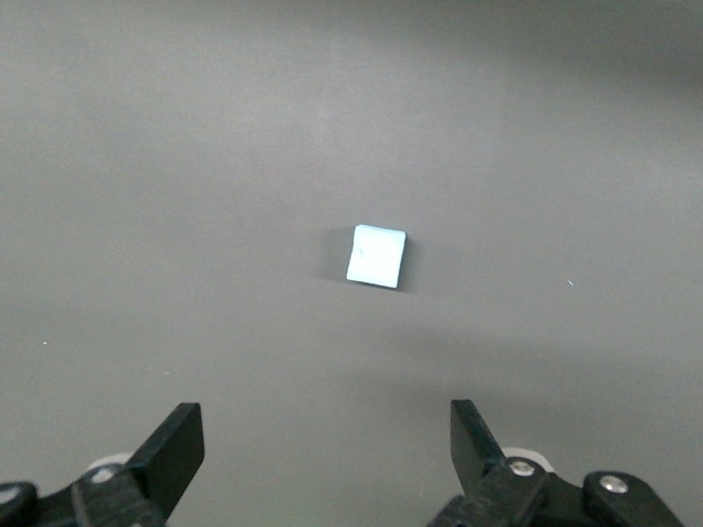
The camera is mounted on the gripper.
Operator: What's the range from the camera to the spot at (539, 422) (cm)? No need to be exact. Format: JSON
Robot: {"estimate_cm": 54}
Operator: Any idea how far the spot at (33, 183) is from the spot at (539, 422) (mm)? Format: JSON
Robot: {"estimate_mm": 747}
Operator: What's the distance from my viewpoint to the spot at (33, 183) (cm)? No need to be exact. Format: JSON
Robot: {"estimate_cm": 58}
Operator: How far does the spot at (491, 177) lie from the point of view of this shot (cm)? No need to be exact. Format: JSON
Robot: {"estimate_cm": 52}
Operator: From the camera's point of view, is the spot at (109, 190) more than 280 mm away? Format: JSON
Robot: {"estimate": true}
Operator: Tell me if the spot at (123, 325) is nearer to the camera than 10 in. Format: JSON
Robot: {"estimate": false}
